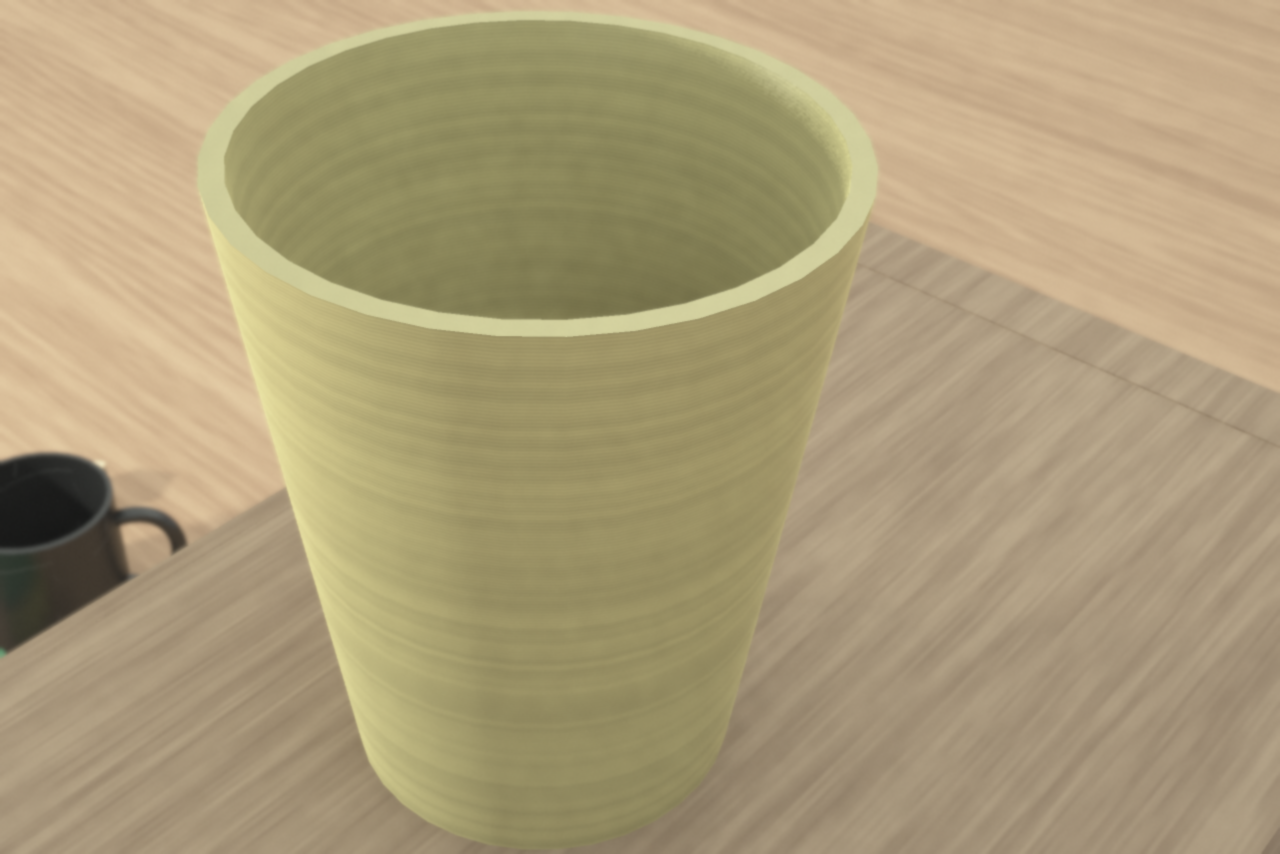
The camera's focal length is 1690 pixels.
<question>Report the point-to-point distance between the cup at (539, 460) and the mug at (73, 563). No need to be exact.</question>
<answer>821 millimeters</answer>
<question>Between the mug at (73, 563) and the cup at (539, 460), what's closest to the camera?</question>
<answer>the cup</answer>
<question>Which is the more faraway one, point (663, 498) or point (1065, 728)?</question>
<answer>point (1065, 728)</answer>
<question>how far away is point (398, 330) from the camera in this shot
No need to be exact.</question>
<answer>169 millimeters</answer>
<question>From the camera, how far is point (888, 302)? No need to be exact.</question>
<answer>347 millimeters</answer>
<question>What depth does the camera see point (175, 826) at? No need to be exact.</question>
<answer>234 millimeters</answer>
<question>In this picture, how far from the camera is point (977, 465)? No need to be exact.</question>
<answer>304 millimeters</answer>
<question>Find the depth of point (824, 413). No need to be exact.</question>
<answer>315 millimeters</answer>
